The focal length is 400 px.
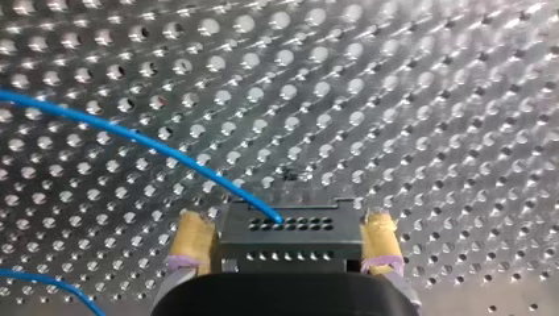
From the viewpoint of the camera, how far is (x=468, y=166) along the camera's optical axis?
250 mm

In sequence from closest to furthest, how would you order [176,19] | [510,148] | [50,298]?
[176,19], [510,148], [50,298]

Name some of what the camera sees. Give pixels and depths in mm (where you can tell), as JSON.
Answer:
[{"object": "perforated table", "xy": [427, 99], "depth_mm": 233}, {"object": "black connector", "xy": [310, 244]}, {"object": "blue cable", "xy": [152, 145]}]

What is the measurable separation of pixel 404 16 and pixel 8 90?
23.5cm

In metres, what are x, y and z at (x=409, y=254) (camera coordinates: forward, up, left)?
(0.279, -0.060, -0.090)

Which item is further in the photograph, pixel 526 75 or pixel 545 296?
pixel 545 296

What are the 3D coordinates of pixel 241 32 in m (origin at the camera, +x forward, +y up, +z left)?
(0.221, 0.076, 0.022)

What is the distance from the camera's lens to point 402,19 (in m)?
0.215

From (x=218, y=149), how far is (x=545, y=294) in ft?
0.842

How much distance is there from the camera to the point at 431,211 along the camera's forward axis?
26.4cm

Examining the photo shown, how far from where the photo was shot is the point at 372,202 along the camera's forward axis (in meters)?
0.263

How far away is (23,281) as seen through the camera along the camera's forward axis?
305 millimetres

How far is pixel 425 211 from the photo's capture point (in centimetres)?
26.4

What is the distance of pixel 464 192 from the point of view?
0.257 m

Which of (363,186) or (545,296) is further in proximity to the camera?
(545,296)

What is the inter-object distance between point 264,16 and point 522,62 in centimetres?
14.6

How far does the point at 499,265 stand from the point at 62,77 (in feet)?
1.019

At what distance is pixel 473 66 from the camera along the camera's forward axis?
0.734ft
